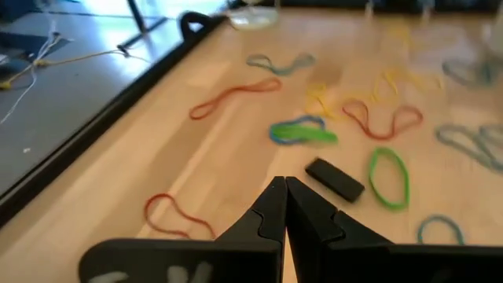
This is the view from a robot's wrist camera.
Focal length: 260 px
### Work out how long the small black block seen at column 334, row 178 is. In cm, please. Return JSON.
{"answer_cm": 5.7}

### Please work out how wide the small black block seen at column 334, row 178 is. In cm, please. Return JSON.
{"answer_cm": 2.2}

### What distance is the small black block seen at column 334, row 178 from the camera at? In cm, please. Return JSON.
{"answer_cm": 25.2}

